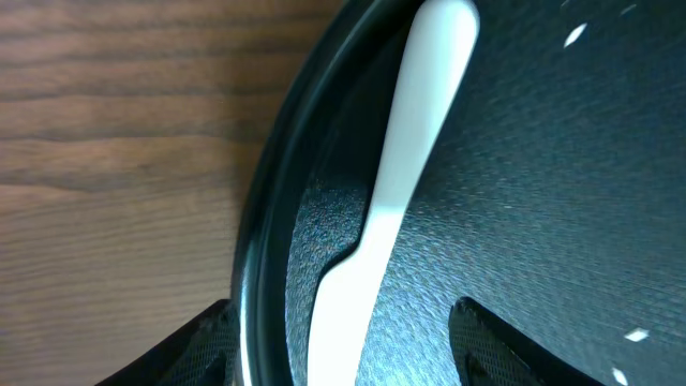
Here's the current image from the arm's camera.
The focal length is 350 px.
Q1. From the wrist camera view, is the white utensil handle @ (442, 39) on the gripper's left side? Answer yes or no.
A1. no

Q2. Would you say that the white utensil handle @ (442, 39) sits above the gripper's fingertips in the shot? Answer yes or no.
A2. Yes.

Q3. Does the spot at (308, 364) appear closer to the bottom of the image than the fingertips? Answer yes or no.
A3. Yes.

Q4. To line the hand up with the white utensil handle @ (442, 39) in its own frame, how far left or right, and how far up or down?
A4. Right 1.3 inches, then up 2.7 inches.

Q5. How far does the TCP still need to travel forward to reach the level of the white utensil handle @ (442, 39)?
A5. About 2.3 inches.

